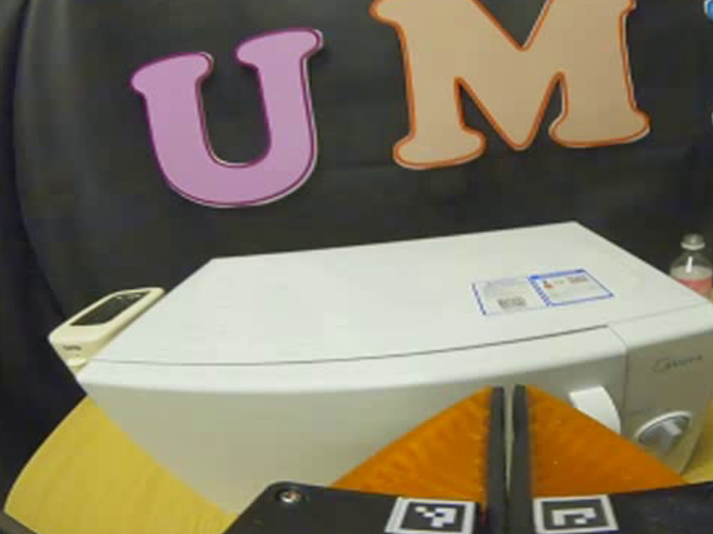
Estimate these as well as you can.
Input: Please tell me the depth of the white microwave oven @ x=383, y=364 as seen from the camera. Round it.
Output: 22 centimeters
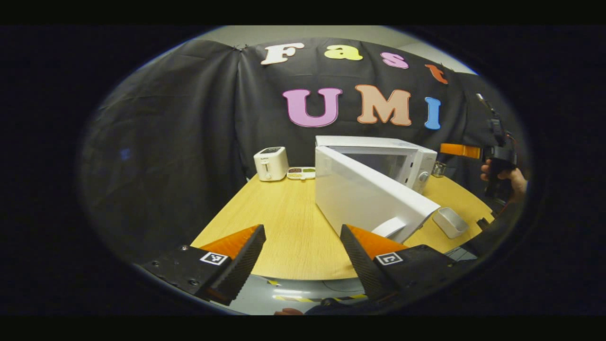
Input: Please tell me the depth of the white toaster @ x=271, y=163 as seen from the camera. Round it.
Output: 65 centimeters
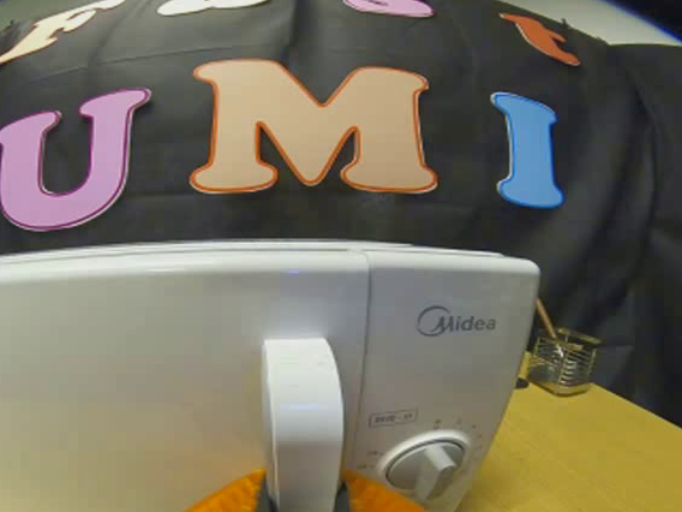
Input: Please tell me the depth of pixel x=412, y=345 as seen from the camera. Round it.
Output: 12 centimeters
